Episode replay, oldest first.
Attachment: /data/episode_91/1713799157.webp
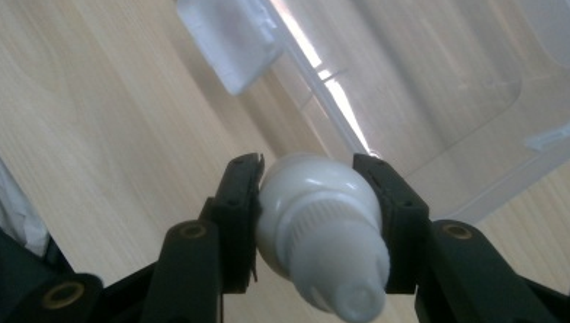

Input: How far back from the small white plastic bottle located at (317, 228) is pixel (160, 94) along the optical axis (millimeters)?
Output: approximately 178 millimetres
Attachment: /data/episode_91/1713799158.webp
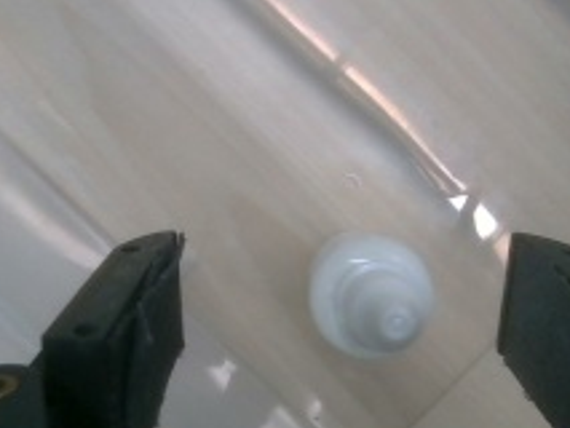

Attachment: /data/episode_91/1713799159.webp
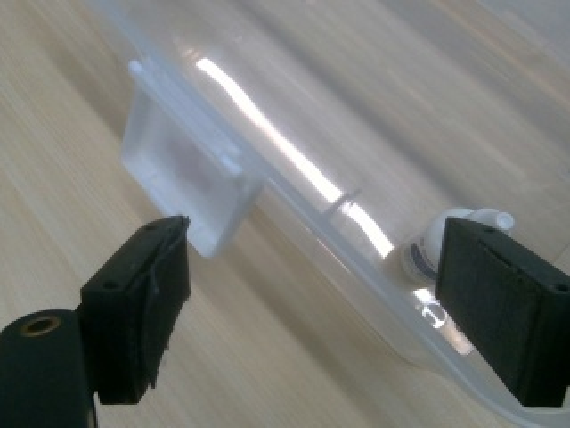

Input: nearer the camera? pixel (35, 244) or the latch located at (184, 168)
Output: the latch located at (184, 168)
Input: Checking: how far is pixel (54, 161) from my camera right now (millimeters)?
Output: approximately 240 millimetres
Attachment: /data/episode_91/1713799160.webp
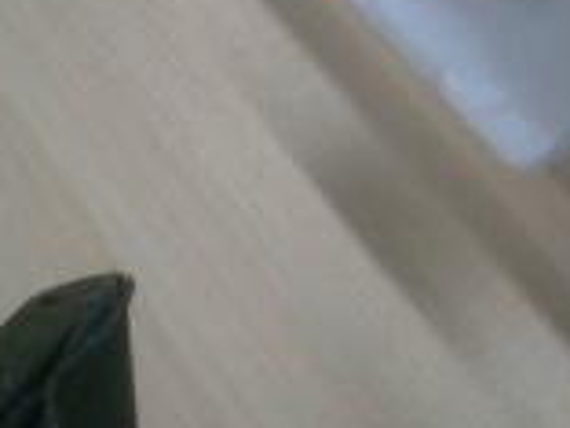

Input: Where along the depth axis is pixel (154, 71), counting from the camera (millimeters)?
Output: approximately 208 millimetres
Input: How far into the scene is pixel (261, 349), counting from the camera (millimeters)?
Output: approximately 179 millimetres
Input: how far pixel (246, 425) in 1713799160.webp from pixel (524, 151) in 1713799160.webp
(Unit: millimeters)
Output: approximately 85 millimetres
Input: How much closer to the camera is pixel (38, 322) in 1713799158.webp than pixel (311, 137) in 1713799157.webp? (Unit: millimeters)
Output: 58 millimetres
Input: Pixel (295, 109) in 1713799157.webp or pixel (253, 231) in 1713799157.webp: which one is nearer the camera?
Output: pixel (253, 231) in 1713799157.webp
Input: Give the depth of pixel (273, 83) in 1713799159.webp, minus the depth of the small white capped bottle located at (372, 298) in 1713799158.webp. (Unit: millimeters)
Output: 66 millimetres
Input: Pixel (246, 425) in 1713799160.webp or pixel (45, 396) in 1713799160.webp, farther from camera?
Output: pixel (246, 425) in 1713799160.webp
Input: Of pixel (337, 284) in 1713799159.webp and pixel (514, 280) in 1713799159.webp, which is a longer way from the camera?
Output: pixel (337, 284) in 1713799159.webp
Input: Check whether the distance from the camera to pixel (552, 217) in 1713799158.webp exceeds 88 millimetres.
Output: yes
